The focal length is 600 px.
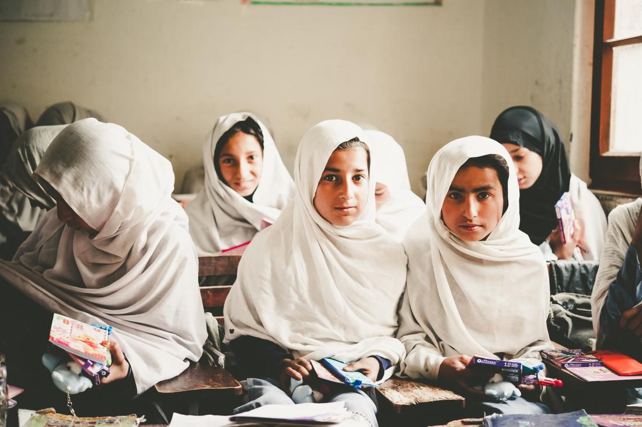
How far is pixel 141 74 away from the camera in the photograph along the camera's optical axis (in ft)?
15.2

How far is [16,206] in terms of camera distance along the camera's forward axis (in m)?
4.04

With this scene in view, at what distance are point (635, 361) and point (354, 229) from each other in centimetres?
107

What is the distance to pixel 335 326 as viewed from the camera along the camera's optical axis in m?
2.24

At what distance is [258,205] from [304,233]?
4.73 feet

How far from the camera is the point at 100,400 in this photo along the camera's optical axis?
1.98 meters

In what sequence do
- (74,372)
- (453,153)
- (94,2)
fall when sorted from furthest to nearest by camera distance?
(94,2) > (453,153) > (74,372)

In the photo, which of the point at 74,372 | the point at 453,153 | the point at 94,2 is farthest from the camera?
the point at 94,2

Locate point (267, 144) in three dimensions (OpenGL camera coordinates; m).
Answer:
(-0.36, 0.46, -3.97)

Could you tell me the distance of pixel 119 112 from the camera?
183 inches

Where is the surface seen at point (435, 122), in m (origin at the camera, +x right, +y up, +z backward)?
(0.94, 0.75, -4.96)

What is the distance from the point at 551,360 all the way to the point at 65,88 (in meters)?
4.03

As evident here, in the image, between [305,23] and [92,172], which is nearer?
[92,172]

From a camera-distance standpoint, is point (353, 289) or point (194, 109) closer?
point (353, 289)

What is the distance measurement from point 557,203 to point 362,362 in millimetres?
1532

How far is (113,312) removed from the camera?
215 cm

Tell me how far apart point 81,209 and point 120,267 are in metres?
0.26

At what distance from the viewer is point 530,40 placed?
13.4ft

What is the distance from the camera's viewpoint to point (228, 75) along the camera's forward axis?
4711 mm

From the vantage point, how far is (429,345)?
222 cm

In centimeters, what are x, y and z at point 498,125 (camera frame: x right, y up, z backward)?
(102, 51, -346)

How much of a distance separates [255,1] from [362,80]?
40.9 inches

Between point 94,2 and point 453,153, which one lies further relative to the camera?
point 94,2
